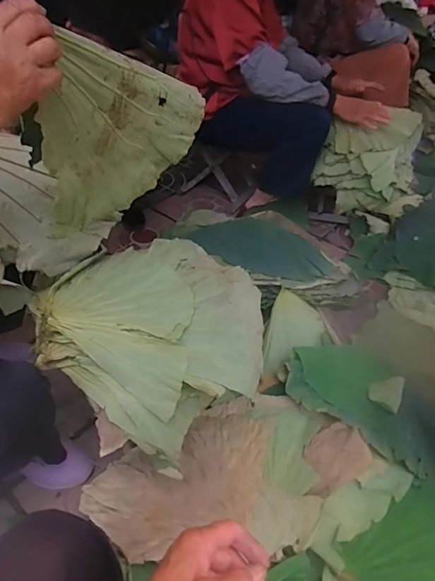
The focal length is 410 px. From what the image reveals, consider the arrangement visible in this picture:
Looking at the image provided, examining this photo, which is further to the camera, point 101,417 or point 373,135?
point 373,135

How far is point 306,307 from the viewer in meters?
1.08

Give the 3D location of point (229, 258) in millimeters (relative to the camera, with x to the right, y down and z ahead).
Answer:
(33, -92, 1185)

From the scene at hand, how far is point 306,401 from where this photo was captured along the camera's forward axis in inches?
33.52

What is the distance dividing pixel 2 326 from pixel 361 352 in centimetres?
87.3

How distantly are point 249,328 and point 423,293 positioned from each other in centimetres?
79.3

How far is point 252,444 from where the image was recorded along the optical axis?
0.83 metres

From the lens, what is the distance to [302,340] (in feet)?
3.32

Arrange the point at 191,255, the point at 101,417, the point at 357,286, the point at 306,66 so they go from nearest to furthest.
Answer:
the point at 101,417
the point at 191,255
the point at 357,286
the point at 306,66

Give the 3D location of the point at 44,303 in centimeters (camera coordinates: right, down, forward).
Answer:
(-31.0, 2.3, 74.2)

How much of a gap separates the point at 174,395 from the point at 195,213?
33.55 inches

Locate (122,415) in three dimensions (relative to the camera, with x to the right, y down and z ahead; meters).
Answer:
(-0.149, 0.195, 0.646)

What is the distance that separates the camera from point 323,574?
2.148 ft

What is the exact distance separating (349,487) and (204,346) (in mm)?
374

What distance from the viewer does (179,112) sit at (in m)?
0.68

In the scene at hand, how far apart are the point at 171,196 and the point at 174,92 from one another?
1.05 m

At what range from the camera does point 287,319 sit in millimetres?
1026

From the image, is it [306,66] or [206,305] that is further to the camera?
[306,66]

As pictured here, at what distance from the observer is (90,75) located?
0.55m

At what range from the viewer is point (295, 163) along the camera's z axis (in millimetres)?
1338

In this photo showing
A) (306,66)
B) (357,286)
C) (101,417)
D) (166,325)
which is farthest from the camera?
(306,66)

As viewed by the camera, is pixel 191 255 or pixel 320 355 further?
pixel 320 355

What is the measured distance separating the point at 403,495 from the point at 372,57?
1744mm
